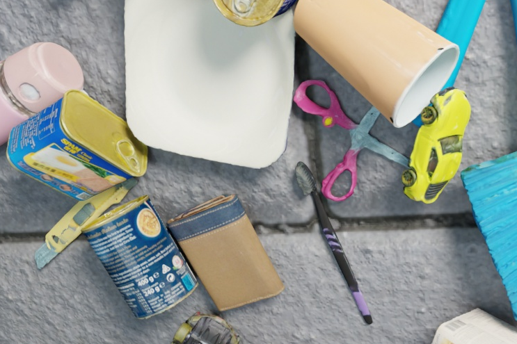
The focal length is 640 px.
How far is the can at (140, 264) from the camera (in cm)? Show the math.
Opposite edges: (112, 209), (172, 307)
Actual size ≈ 12.0 cm
Size in pixels = √((172 - 112)² + (307 - 209)²) = 115 px
Depth = focal length × actual size / size in pixels = 640 × 12.0 / 115 = 66.8 cm
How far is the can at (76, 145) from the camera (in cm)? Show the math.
Opposite edges: (29, 176), (118, 116)
Actual size ≈ 10.5 cm
Size in pixels = √((118 - 29)² + (176 - 116)²) = 107 px
Depth = focal length × actual size / size in pixels = 640 × 10.5 / 107 = 62.8 cm
